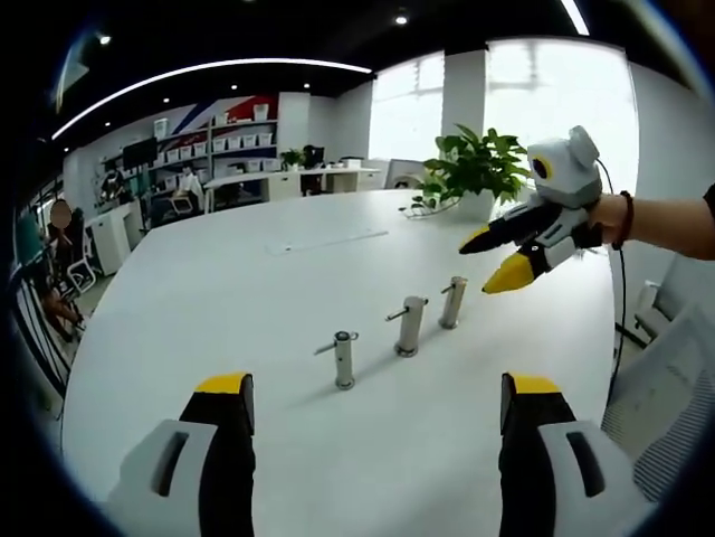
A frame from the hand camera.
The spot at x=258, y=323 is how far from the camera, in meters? approx. 0.272 meters
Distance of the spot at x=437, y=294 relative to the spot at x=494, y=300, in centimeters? approx. 9.8 centimeters
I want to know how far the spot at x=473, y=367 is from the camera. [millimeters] approx. 228 millimeters
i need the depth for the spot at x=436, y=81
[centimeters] approx. 251.4 centimeters
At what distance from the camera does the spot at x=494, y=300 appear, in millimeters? approx. 347 millimeters
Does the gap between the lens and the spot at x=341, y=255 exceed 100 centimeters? no
